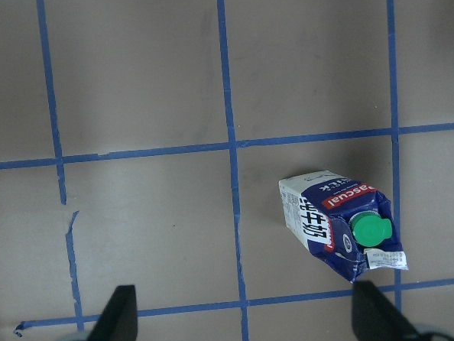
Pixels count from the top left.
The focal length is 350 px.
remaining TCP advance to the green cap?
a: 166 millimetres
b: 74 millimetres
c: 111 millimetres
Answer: a
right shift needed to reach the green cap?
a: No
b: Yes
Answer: b
